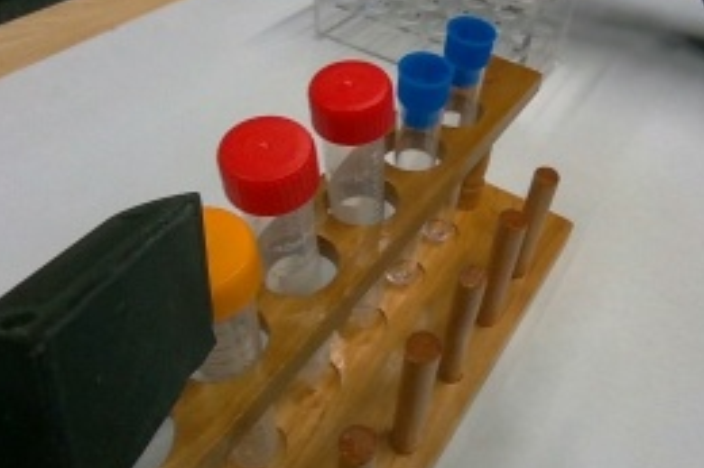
what is distance between the orange-capped tube at x=231, y=239 and the red cap at x=266, y=150
Use centimetres. Return JSON.
=> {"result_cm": 2.2}
Is the red cap at x=266, y=150's width under 4.4 cm? Return JSON.
=> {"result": true}
